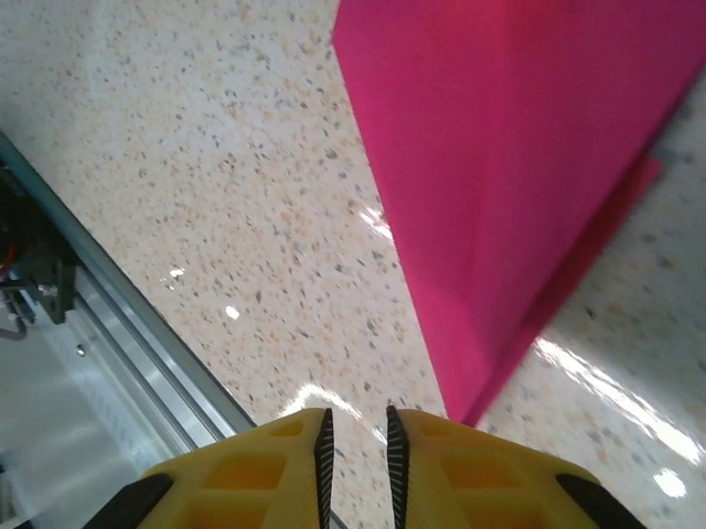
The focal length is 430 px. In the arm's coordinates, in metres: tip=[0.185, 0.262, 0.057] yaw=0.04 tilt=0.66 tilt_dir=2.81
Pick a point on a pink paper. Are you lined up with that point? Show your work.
Pink paper: at (505, 112)
Where the gripper would land if lowered straight down: (459, 348)
Offset right in the image ≈ 0.011 m
Offset up in the image ≈ 0.068 m
Image right, in the arm's axes = (cos(yaw), sin(yaw)) = (cos(0.04), sin(0.04)) = (0.999, 0.040)
Image up, in the arm's axes = (-sin(yaw), cos(yaw)) = (-0.040, 0.999)
Move = offset right · image right + offset up · image up = 0.011 · (0.999, 0.040) + 0.068 · (-0.040, 0.999) = (0.008, 0.068) m
Goal = tip + move = (0.185, 0.262) + (0.008, 0.068) = (0.193, 0.330) m
Length of the move = √(0.008² + 0.068²) = 0.068 m
Lined up (within 0.02 m)? 0.068 ≥ 0.02, so no
